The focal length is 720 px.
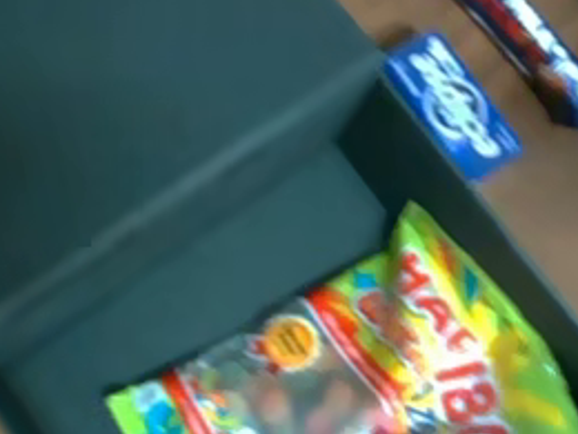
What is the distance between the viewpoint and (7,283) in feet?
0.788

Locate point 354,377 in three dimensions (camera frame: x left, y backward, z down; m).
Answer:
(-0.028, -0.311, 0.068)

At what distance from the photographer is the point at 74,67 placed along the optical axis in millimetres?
266

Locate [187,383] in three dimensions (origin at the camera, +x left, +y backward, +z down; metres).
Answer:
(0.044, -0.309, 0.072)

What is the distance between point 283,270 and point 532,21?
181 mm

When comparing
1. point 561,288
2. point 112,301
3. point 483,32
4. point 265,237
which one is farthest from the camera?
point 483,32

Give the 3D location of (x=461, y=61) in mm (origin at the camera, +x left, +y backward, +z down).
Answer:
(-86, -372, -79)

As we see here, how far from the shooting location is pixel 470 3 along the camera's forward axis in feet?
1.304

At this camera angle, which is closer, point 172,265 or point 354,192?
point 172,265

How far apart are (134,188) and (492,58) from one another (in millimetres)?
232

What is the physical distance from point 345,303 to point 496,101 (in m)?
0.146

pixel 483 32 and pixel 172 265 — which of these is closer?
pixel 172 265

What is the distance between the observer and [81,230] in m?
0.250

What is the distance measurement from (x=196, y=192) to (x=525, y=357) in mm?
158

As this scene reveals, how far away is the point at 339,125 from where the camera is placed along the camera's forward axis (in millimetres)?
339

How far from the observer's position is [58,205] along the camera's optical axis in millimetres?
251

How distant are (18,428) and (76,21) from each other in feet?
0.508

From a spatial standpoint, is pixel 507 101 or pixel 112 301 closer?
pixel 112 301

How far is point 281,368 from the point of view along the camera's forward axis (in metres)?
0.315

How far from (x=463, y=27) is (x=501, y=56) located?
26mm

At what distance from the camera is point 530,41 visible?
37.9 centimetres

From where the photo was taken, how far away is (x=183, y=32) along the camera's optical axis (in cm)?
27.8

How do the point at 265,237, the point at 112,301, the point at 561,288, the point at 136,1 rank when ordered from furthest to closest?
the point at 561,288, the point at 265,237, the point at 112,301, the point at 136,1
